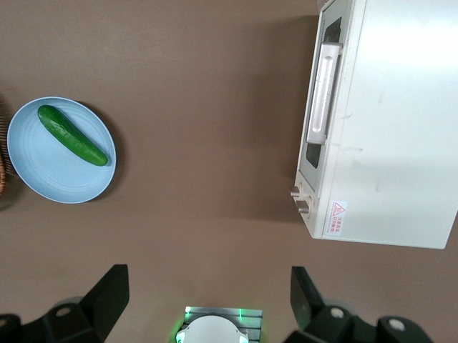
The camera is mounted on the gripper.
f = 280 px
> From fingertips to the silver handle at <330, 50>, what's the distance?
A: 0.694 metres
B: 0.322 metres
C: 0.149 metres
B
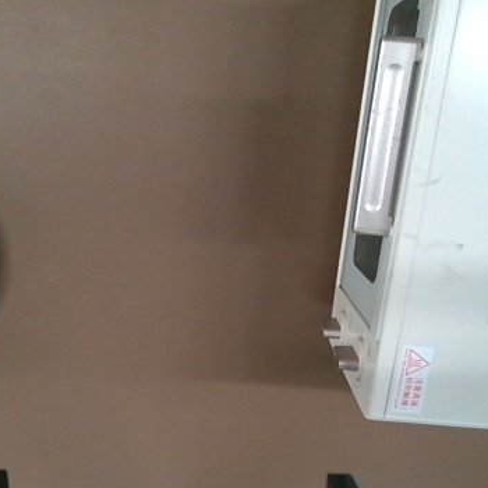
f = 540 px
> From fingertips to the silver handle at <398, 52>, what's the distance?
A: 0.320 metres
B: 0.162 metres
A
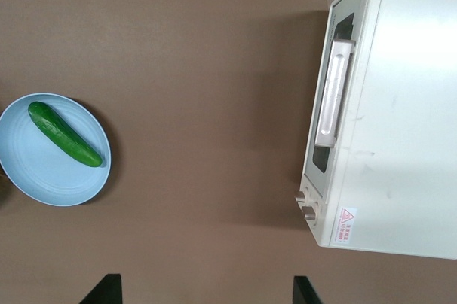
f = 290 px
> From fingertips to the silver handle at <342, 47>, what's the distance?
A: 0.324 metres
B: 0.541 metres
A
